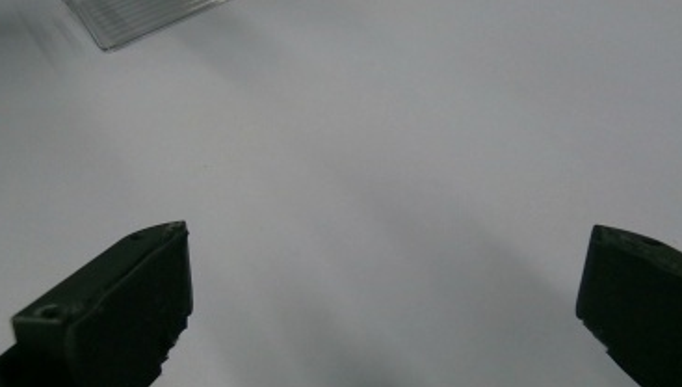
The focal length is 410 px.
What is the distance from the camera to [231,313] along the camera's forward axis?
0.17 meters

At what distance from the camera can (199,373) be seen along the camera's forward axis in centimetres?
15.3

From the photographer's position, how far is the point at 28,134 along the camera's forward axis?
0.829 ft

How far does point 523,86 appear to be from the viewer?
0.24 metres

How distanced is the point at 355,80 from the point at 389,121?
44 mm

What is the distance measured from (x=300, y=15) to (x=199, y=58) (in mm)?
83

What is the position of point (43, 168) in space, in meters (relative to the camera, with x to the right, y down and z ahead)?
(-0.171, -0.014, 0.233)

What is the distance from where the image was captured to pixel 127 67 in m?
0.29

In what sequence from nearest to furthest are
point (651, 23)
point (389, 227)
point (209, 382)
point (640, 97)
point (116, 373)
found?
point (116, 373) < point (209, 382) < point (389, 227) < point (640, 97) < point (651, 23)

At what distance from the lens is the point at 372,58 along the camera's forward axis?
0.27 meters

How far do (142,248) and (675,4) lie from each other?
1.194 feet

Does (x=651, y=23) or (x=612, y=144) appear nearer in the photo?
(x=612, y=144)

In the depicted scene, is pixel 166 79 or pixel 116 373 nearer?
pixel 116 373

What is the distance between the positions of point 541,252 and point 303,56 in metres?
0.19

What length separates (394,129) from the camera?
8.91 inches

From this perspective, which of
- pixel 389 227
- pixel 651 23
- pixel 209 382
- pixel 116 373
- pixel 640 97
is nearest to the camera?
pixel 116 373

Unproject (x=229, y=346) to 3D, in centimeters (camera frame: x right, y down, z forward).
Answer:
(-4.4, 6.1, 15.9)

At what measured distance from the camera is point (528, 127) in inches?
8.58

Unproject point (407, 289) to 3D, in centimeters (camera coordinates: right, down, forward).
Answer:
(2.8, 4.0, 16.7)

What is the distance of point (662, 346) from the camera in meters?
0.07

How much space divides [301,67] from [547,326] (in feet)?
0.68

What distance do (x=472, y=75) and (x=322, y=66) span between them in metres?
0.10

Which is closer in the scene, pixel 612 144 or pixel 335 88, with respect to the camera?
pixel 612 144
